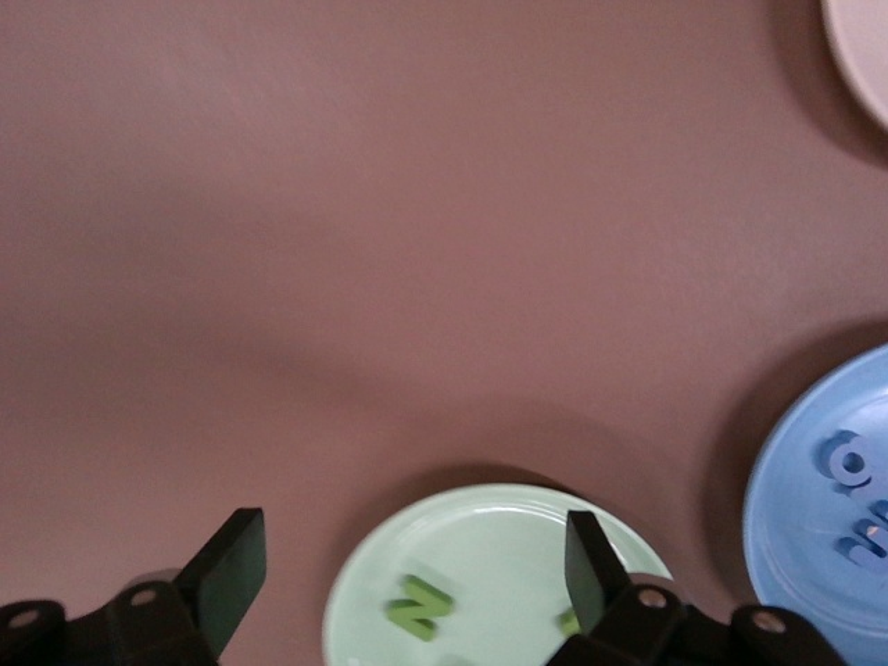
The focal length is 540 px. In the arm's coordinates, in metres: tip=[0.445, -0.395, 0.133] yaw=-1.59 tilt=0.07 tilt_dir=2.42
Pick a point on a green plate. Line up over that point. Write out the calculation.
Green plate: at (486, 544)
Spot straight below the gripper: (441, 415)
Offset right in the picture: about 0.023 m
Offset up in the picture: about -0.076 m
Picture right, in the arm's axes = (cos(yaw), sin(yaw)) = (cos(-1.59), sin(-1.59)) = (-0.019, -1.000)
Picture up, in the arm's axes = (-sin(yaw), cos(yaw)) = (1.000, -0.019)
Move = offset right * picture right + offset up * picture up = 0.023 * (-0.019, -1.000) + (-0.076) * (1.000, -0.019) = (-0.076, -0.022) m
Target = tip + move = (0.445, -0.395) + (-0.076, -0.022) = (0.369, -0.417) m
Distance to move = sqrt((-0.076)^2 + (-0.022)^2) = 0.079 m
Lined up already (within 0.02 m)? 0.079 >= 0.02, so no
